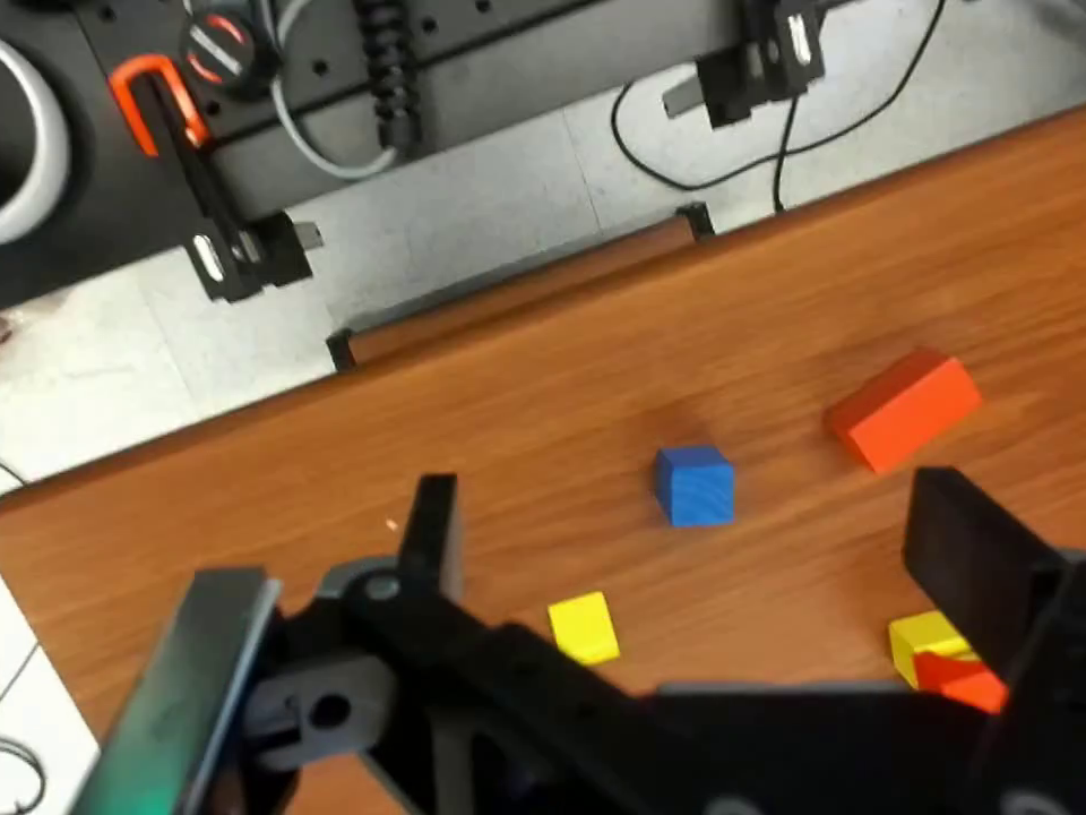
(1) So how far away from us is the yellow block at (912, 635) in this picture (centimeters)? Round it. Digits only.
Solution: 45
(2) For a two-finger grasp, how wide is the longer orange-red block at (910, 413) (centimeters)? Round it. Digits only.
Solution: 4
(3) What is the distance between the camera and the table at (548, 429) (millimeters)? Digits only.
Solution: 417
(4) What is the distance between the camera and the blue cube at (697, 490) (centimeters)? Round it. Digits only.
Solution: 40
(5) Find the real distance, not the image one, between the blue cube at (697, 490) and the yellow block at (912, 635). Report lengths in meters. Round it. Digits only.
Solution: 0.16
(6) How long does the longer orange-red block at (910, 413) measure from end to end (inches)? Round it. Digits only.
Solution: 3
